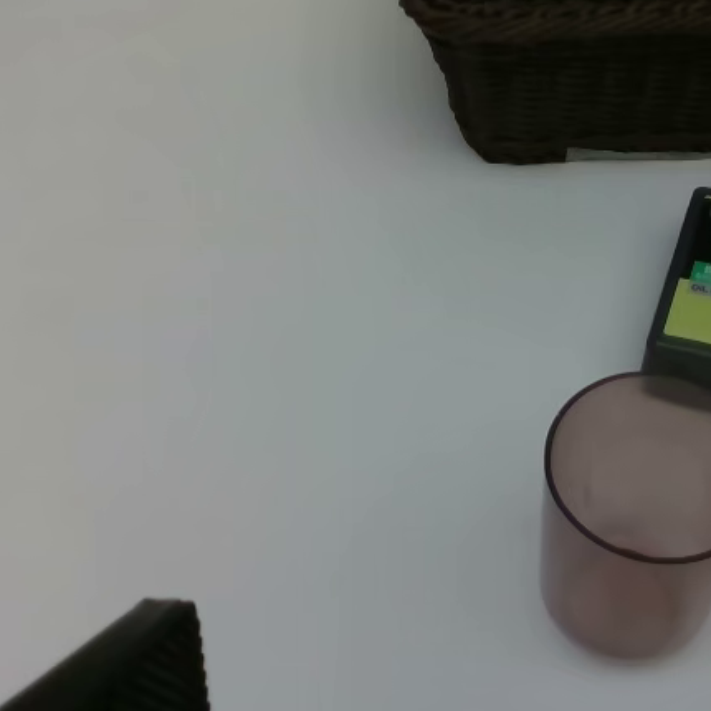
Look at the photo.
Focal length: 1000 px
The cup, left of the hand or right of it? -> right
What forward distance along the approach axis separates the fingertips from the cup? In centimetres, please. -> 21.7
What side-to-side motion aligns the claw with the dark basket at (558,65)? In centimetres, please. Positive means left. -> -2.3
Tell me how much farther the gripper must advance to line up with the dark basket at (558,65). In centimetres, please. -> 39.3
